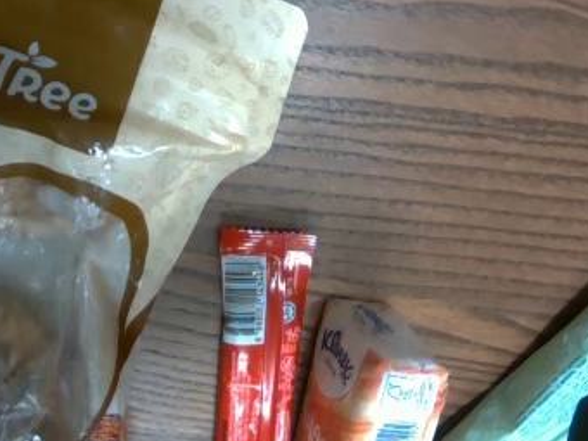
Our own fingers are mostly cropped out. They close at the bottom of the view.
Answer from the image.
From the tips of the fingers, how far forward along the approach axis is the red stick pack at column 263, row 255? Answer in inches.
Estimated 4.0 in.
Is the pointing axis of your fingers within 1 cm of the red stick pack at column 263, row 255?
No
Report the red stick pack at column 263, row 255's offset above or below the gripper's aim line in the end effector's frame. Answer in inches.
The gripper should go 0.9 in down.
